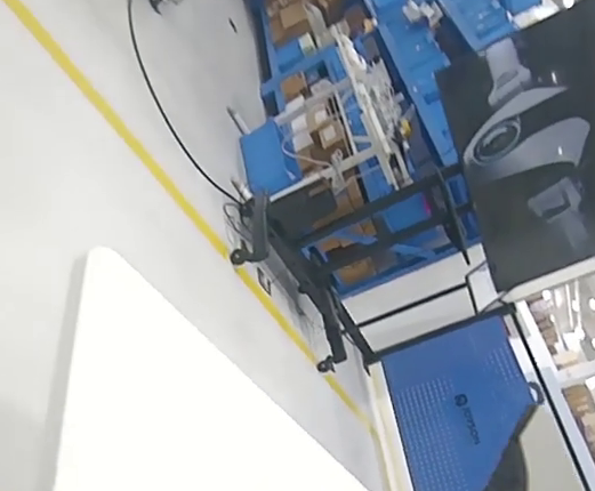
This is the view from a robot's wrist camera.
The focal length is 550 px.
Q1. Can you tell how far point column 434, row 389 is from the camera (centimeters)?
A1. 408.0 centimeters.

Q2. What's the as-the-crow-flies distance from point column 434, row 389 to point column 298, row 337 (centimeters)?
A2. 160.3 centimeters.

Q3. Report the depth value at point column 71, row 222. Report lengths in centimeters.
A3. 147.1 centimeters.

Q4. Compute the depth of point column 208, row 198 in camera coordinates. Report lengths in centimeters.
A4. 260.2 centimeters.

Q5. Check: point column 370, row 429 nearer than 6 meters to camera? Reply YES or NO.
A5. YES.

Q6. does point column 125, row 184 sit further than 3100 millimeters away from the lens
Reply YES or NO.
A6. NO.

